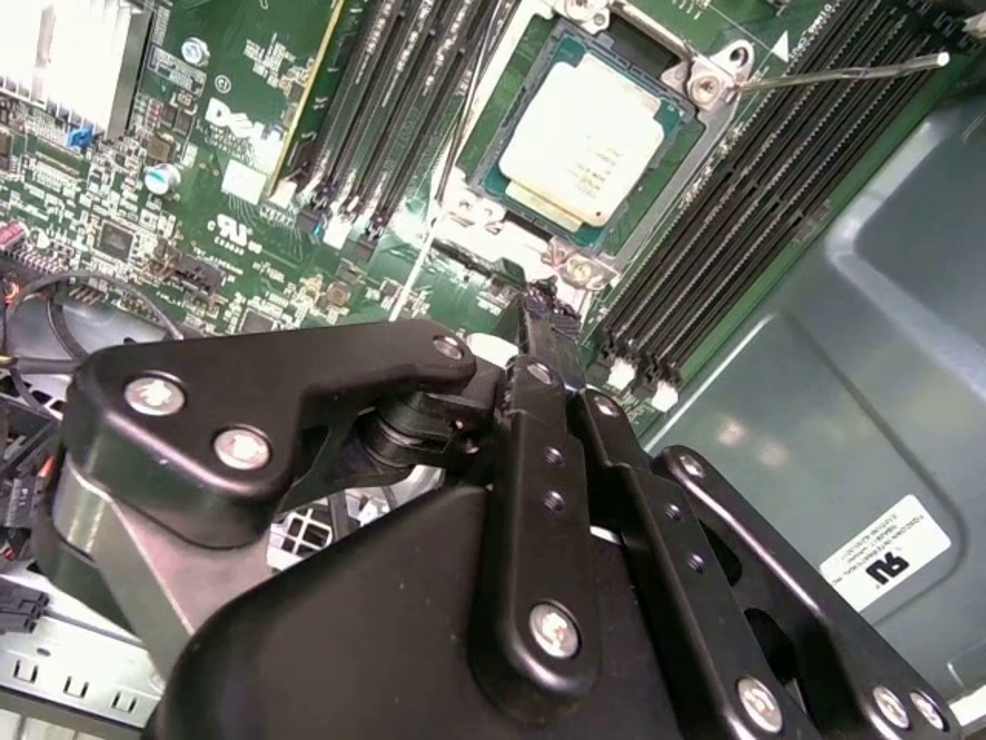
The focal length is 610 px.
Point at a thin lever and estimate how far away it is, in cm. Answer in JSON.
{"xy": [863, 73], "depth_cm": 14.0}
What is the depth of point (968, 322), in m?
0.154
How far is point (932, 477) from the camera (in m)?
0.141
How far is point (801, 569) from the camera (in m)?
0.105
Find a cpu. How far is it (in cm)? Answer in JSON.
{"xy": [586, 142], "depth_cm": 19.4}
